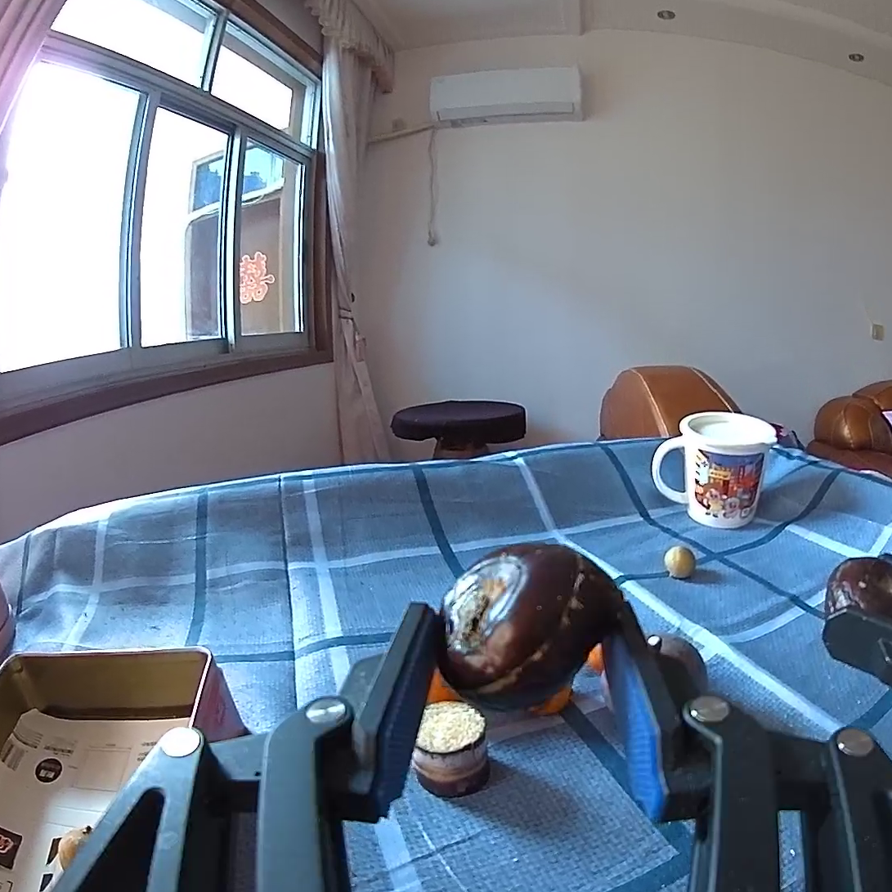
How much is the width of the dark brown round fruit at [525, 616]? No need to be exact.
approx. 4 cm

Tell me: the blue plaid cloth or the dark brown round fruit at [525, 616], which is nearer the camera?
the dark brown round fruit

